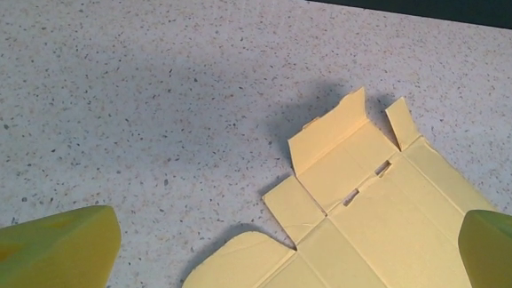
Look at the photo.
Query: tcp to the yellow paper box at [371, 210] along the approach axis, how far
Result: About 15.9 cm
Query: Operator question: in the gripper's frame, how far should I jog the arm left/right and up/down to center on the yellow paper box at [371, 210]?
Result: 7.2 cm to the right, 15.1 cm down
